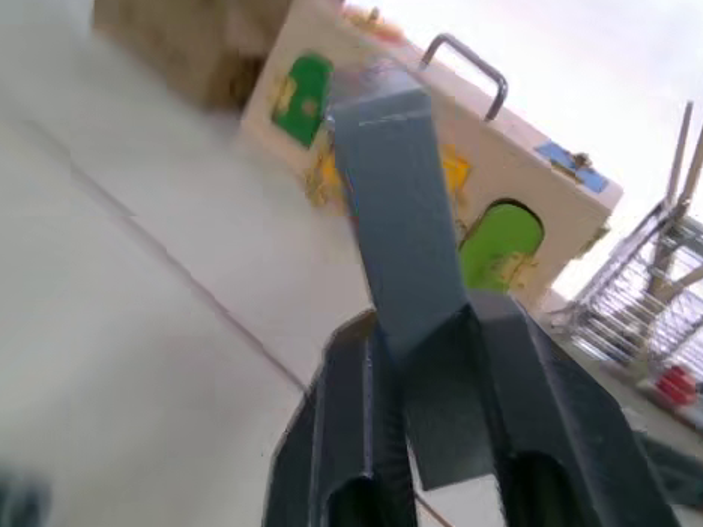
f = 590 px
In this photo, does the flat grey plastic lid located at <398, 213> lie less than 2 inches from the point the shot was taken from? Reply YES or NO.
NO
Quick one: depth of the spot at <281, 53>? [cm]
About 47.1 centimetres
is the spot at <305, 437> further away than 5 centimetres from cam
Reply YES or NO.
YES
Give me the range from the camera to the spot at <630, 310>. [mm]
About 441 millimetres
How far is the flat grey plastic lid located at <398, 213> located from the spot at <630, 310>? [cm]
About 41.4 centimetres
